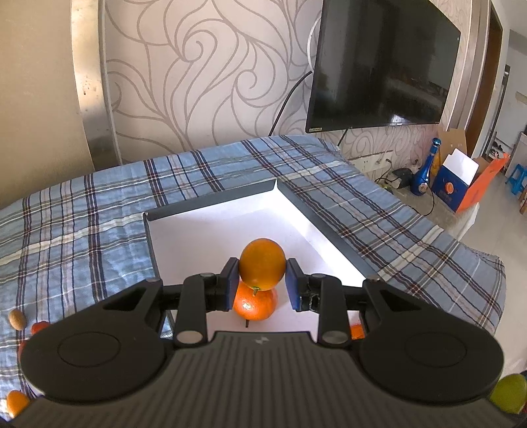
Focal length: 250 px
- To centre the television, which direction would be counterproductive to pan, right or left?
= left
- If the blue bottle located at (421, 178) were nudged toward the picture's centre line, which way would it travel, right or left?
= left
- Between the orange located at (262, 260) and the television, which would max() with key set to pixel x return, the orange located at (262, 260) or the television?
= the television
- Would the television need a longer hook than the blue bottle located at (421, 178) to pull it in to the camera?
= no
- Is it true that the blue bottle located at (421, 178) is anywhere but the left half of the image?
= yes
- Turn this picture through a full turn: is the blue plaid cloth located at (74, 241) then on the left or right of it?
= left
